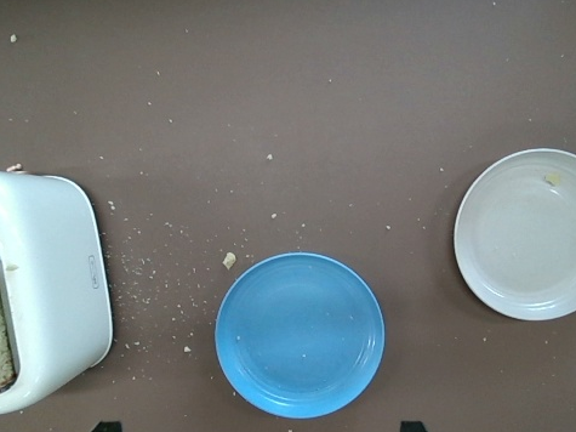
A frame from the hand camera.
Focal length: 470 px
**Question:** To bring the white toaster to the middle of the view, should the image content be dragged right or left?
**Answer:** Right.

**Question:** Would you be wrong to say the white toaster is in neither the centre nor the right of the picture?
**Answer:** No.

